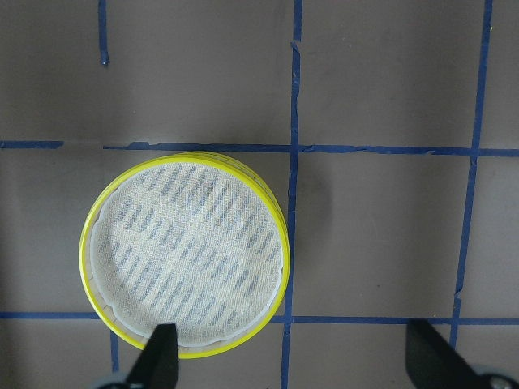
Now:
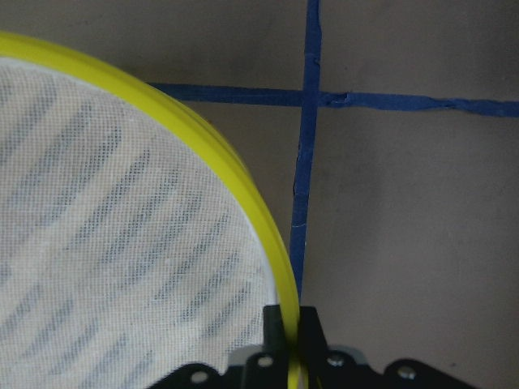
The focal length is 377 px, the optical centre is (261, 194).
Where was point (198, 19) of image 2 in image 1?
[240, 114]
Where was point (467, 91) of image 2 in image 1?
[371, 143]
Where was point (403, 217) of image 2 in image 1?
[344, 206]
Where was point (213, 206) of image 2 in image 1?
[254, 197]
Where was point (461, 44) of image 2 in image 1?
[366, 121]
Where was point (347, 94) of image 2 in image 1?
[312, 146]
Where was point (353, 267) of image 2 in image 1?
[320, 232]
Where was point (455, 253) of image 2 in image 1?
[372, 224]
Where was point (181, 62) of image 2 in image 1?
[232, 133]
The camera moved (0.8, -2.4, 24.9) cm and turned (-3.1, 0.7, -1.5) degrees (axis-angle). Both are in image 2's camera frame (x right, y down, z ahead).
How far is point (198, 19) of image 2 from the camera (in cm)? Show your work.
Match in image 1: (240, 114)
Lens distortion: small
Without the rotation = (240, 114) rotated by (3.1, -0.7, 1.5) degrees = (237, 92)
Disparity in y = 92 - 19 = 73 px
Pixels from centre = 92 - 194 = -102 px
Depth = (focal length · move down - pixels from centre · move ahead) / disparity = (377 · (-2.4) - (-102) · 24.9) / 73 = (-904.8 - (-2539.8)) / 73 = 1635 / 73 = 22.4 cm
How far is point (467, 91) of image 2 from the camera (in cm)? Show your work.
Match in image 1: (371, 143)
Lens distortion: small
Without the rotation = (371, 143) rotated by (3.1, -0.7, 1.5) degrees = (369, 125)
Disparity in x = 369 - 467 = -98 px
Pixels from centre = 369 - 261 = 108 px
Depth = (focal length · move right - pixels from centre · move ahead) / disparity = (377 · 0.8 - 108 · 24.9) / (-98) = (301.6 - 2689.2) / (-98) = -2387.6 / (-98) = 24.4 cm
